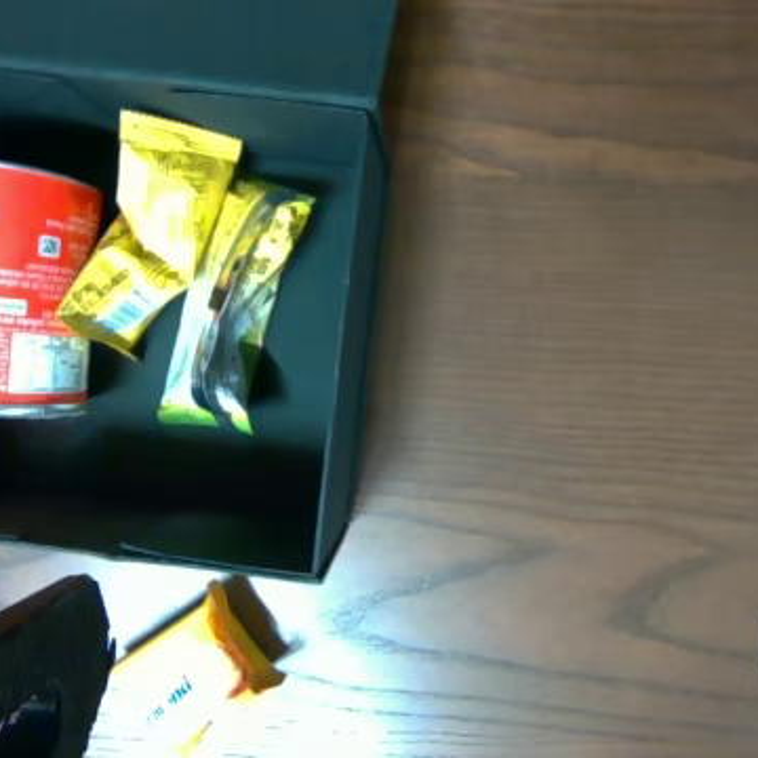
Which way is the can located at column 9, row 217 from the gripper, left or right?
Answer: left
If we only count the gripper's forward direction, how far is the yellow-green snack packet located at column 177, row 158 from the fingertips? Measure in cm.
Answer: 22.7
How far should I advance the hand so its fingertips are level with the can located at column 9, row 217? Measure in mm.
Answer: 195
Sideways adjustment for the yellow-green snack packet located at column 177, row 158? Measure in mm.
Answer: 107 left
